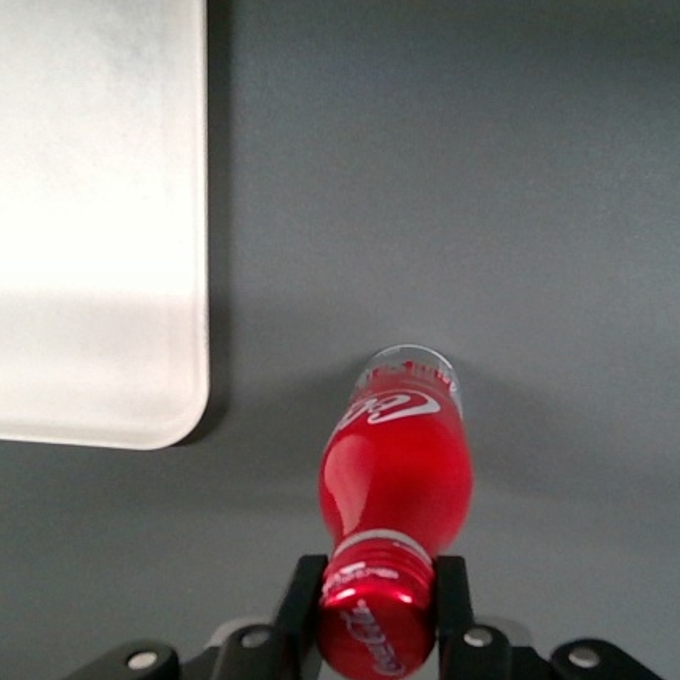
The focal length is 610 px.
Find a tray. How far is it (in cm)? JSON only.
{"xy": [48, 222], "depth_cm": 28.5}
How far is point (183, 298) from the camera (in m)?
0.293
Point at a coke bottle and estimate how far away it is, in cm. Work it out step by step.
Position in the image: (392, 474)
Opposite edges: (322, 515), (466, 515)
Size in the image = 466 − 322 = 144 px
True size ≈ 4.4 cm
Distance from the camera = focal length × true size ÷ size in the image = 610 × 4.4 ÷ 144 = 18.6 cm
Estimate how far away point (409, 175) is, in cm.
28.0
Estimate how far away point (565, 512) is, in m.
0.324
